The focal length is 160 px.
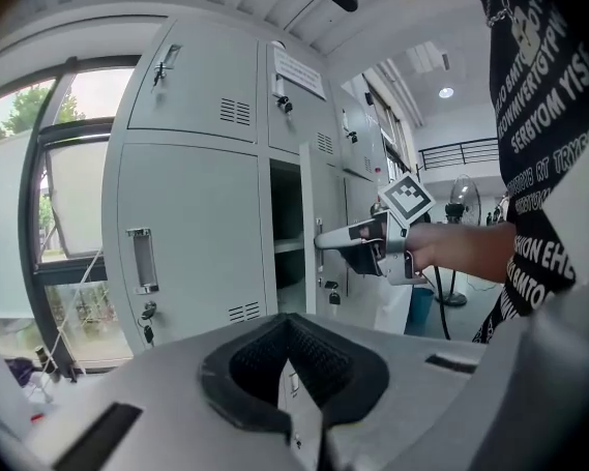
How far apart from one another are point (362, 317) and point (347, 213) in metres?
0.469

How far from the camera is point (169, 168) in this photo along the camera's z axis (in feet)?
0.685

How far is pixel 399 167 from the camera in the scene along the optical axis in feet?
11.441

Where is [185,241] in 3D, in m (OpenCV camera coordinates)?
(-0.185, 0.010, 0.232)

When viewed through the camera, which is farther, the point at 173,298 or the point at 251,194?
the point at 251,194

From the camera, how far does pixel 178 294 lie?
0.221 m

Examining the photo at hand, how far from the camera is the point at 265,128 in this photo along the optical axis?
0.325m

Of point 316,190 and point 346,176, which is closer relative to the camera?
point 316,190

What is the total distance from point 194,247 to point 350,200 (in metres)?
0.498

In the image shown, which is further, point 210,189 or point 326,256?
point 326,256

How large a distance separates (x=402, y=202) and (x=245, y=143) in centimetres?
31.2

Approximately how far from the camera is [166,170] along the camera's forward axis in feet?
0.675

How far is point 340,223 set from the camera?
0.484m

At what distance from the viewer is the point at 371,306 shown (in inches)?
26.91

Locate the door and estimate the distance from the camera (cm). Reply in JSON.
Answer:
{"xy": [310, 222], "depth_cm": 28.5}

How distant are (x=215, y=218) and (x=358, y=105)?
2.853 ft

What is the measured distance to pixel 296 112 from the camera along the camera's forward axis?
1.261ft

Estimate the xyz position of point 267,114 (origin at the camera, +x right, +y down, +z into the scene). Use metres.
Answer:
(-0.062, -0.301, 0.328)
